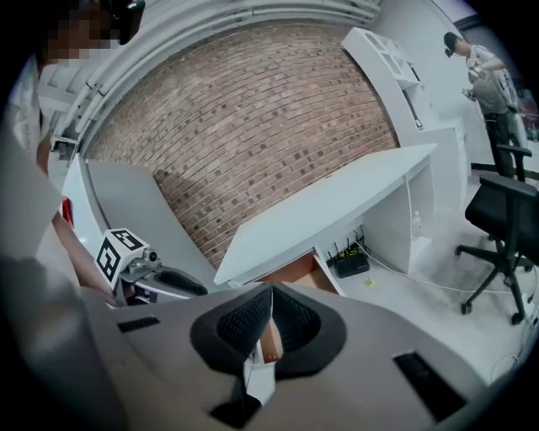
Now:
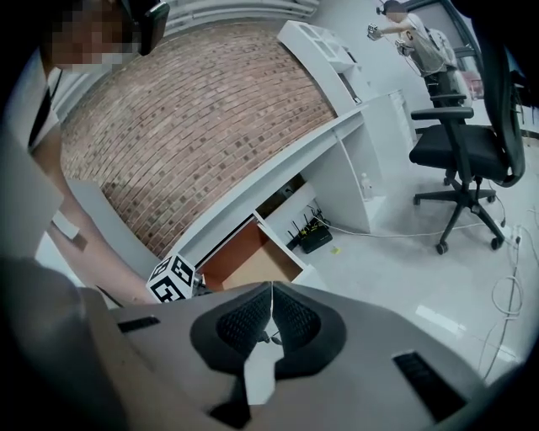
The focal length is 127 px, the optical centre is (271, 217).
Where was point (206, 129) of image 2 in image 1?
[268, 135]
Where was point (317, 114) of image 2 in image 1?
[378, 134]
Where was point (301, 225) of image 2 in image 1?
[341, 247]
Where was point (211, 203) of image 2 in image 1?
[261, 210]
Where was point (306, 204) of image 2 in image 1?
[353, 229]
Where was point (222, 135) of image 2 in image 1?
[283, 145]
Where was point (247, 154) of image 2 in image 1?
[304, 167]
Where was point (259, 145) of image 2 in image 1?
[318, 160]
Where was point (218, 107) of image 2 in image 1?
[281, 113]
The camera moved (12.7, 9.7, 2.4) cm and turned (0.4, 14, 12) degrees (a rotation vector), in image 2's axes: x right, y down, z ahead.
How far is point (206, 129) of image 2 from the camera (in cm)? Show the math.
Match in image 1: (268, 135)
Lens distortion: too large to triangulate
Depth ≈ 75.5 cm
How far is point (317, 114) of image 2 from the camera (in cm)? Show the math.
Match in image 1: (378, 134)
Lens distortion: too large to triangulate
Depth ≈ 108.7 cm
